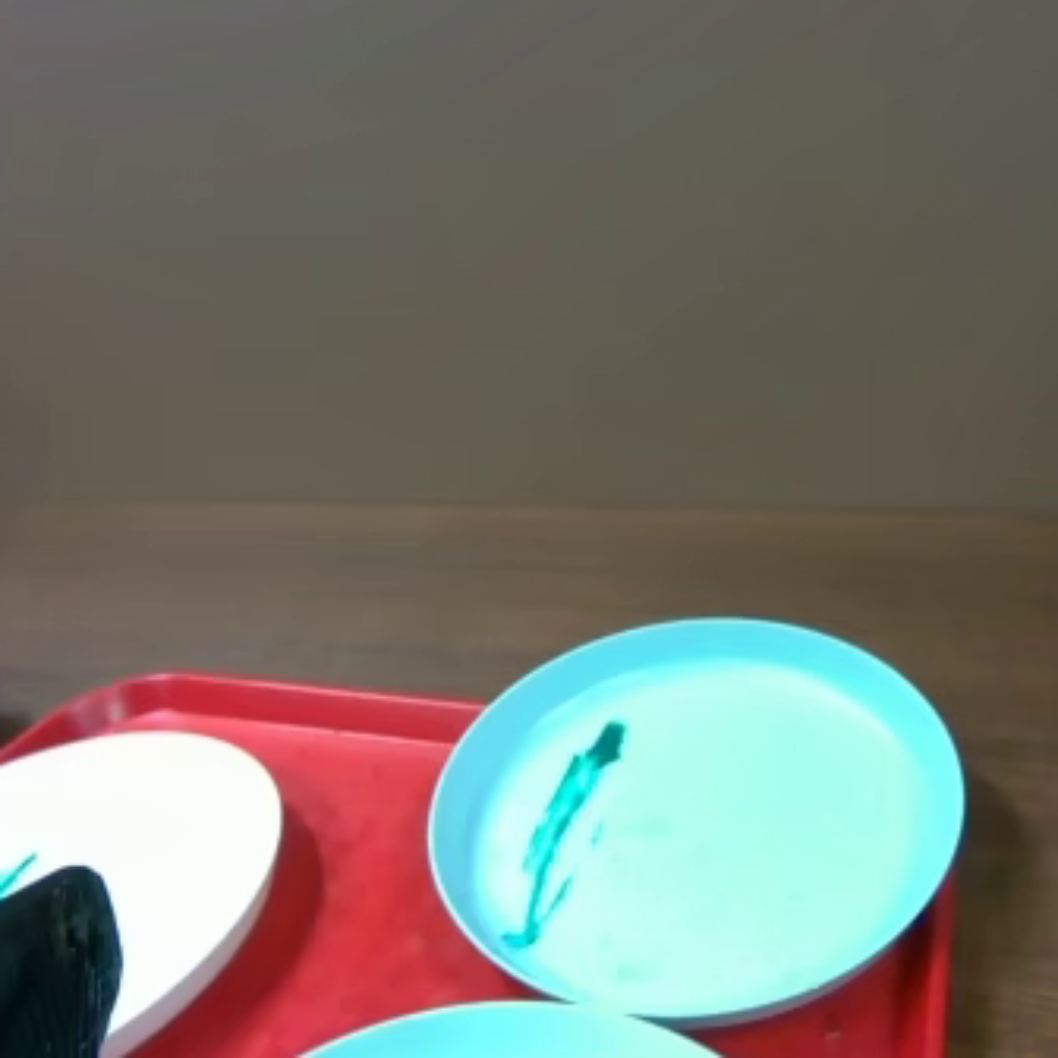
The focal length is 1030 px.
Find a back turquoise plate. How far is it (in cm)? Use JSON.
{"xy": [703, 813], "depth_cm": 36.7}
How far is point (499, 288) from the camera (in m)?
0.62
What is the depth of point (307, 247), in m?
0.65
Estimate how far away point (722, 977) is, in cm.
30.7
